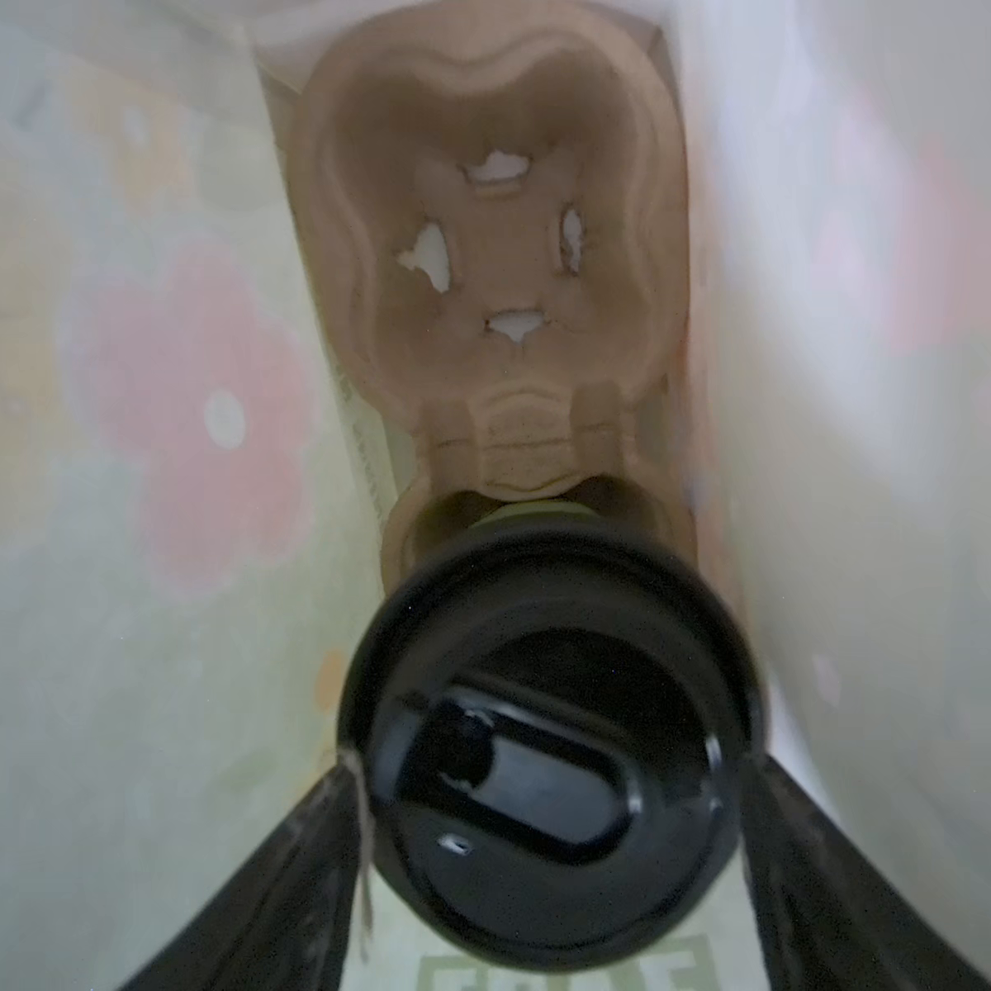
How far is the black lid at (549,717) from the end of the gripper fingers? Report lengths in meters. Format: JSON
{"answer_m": 0.011}
